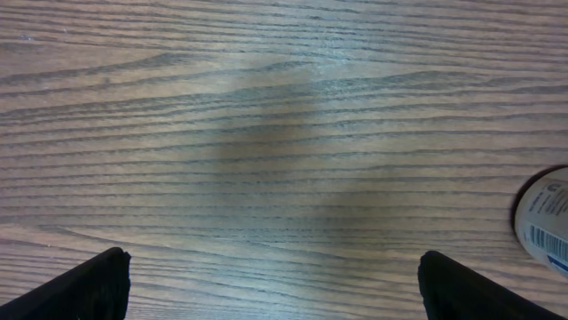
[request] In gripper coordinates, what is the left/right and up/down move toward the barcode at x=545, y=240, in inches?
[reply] Right 5.8 inches, then down 1.5 inches
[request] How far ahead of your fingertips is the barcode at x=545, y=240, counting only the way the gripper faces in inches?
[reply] ~2.2 inches
